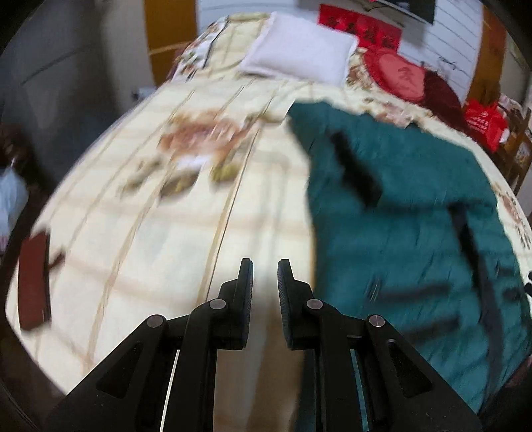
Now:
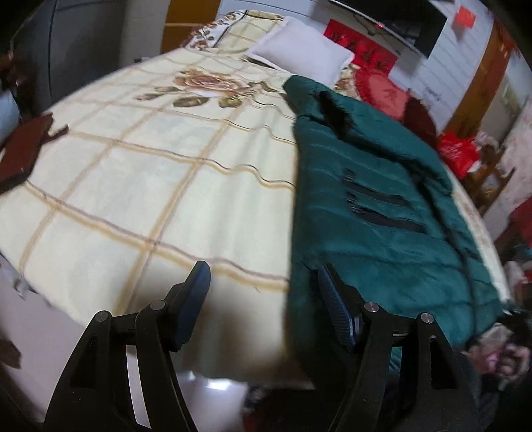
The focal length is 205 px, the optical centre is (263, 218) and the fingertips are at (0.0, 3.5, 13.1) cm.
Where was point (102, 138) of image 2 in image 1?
[98, 274]
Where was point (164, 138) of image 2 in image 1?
[154, 271]
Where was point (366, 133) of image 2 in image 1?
[398, 194]
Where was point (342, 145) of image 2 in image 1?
[369, 224]
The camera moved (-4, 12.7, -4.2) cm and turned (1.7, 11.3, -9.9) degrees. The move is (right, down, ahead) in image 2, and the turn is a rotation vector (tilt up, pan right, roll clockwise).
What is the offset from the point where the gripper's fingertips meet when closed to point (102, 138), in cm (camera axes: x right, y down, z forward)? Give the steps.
In image 1: (98, 274)
Lens distortion: too large to triangulate
Depth by eye: about 17.3 cm
Right of the camera: about -19.1 cm
Down from the camera: about -9.5 cm
From the fingertips = (right, down, depth) - fingertips = (-19.1, -9.5, 17.3) - (0.0, 3.5, 13.1) = (-19.1, -13.0, 4.2) cm
Between the fingers? no
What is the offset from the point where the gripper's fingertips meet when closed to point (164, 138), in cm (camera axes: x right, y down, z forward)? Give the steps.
In image 1: (154, 271)
Lens distortion: too large to triangulate
Depth by eye: about 19.9 cm
Right of the camera: about -11.2 cm
Down from the camera: about -9.1 cm
From the fingertips = (right, down, depth) - fingertips = (-11.2, -9.1, 19.9) - (0.0, 3.5, 13.1) = (-11.2, -12.6, 6.8) cm
Between the fingers? no
